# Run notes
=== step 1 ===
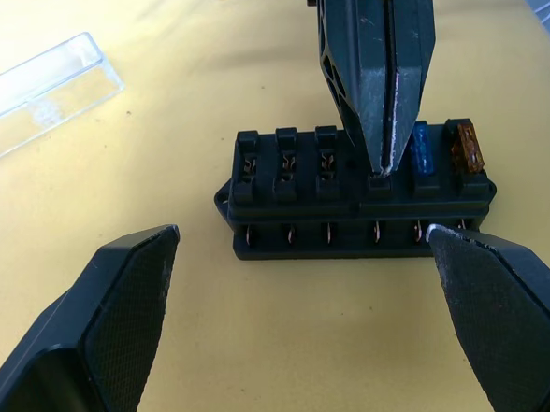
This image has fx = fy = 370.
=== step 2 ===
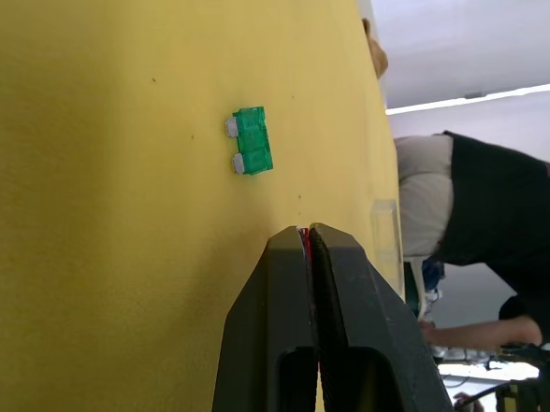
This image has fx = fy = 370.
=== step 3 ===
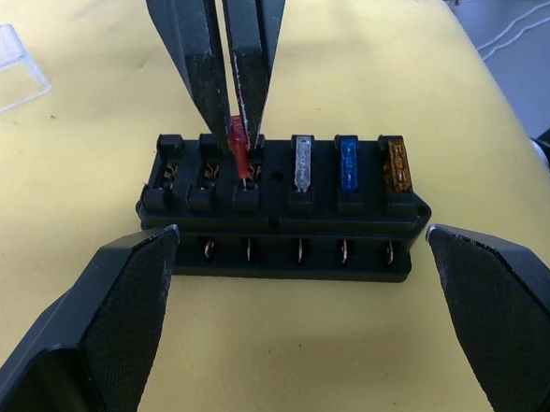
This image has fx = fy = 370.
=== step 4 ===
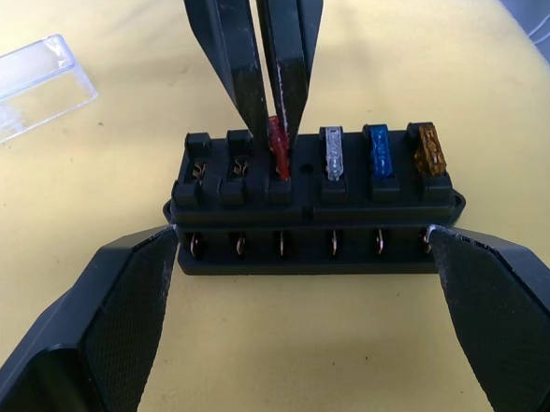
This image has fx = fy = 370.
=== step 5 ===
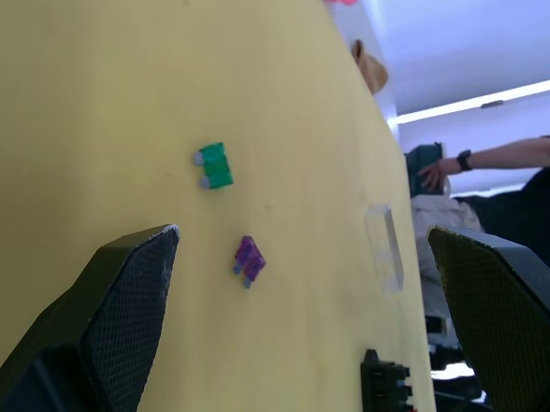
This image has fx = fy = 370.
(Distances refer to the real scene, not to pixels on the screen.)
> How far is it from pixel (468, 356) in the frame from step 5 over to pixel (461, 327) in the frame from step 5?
6 millimetres
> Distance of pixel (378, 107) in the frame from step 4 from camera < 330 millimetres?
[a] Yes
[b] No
a
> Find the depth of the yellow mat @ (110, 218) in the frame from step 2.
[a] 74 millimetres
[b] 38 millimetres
a
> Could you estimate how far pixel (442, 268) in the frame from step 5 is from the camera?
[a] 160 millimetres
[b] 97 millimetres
b
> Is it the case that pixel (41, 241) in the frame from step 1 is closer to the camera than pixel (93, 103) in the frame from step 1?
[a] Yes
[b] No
a
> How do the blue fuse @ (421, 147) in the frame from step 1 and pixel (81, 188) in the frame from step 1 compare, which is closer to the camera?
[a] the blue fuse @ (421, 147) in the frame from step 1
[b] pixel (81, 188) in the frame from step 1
a
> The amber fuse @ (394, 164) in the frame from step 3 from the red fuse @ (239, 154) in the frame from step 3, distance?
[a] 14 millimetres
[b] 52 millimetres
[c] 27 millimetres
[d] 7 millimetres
b
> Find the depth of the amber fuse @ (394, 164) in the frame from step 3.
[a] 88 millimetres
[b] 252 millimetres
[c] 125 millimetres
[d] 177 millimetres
c
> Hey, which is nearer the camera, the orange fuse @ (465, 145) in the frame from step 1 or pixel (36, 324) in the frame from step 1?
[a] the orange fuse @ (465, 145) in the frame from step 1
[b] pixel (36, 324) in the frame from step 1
b
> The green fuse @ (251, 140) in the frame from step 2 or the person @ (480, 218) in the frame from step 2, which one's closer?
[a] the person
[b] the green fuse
b
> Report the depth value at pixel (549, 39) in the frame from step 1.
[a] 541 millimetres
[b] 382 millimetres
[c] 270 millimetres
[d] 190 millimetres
d
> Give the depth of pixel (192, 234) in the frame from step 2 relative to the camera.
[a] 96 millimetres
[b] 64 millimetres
a
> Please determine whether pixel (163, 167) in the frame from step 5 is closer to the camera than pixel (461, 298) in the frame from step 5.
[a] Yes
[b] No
b
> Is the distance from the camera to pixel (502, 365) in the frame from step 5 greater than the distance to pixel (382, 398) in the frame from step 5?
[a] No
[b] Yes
a
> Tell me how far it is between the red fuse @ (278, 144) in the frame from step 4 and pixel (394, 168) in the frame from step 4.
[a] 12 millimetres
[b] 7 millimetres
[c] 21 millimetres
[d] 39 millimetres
d
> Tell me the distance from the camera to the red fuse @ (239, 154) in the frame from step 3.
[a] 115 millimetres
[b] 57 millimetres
a
